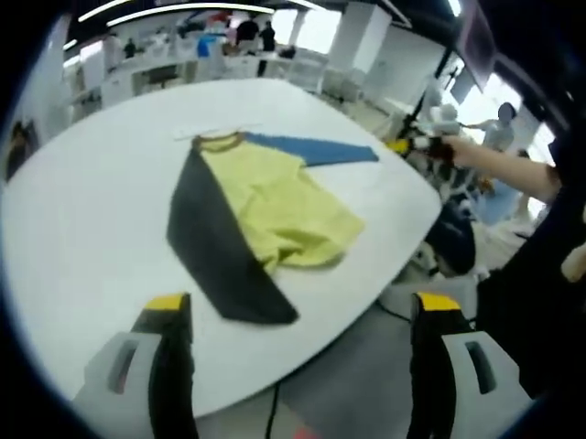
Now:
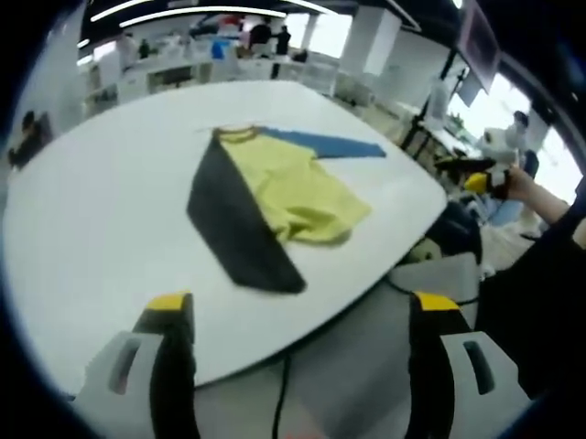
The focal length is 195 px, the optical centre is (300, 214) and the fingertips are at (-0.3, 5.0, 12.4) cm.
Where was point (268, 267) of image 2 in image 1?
[256, 298]
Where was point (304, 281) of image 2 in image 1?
[295, 310]
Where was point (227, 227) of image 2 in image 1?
[210, 255]
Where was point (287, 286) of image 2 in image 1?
[276, 317]
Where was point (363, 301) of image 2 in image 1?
[355, 327]
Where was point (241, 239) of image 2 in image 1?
[225, 269]
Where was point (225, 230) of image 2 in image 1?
[208, 258]
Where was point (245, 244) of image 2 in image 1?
[230, 275]
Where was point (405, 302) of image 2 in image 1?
[399, 326]
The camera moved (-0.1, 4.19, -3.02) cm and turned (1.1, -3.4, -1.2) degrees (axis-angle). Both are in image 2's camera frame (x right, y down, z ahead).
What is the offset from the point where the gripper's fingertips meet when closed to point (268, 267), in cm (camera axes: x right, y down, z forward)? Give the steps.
Match in image 1: (256, 298)
Lens distortion: too large to triangulate
Depth: about 26.4 cm
Right of the camera: about -4.4 cm
Down from the camera: about 7.5 cm
Offset = (right, down, depth) - fingertips = (-4.4, 7.5, 26.4) - (-0.3, 5.0, 12.4) = (-4.1, 2.5, 14.0) cm
Between the fingers? no
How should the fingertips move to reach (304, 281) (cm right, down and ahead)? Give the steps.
Match in image 1: (295, 310)
Lens distortion: too large to triangulate
Depth: about 27.8 cm
Right of the camera: about 0.6 cm
Down from the camera: about 10.0 cm
Offset = (right, down, depth) - fingertips = (0.6, 10.0, 27.8) - (-0.3, 5.0, 12.4) = (0.9, 5.0, 15.4) cm
Between the fingers? no
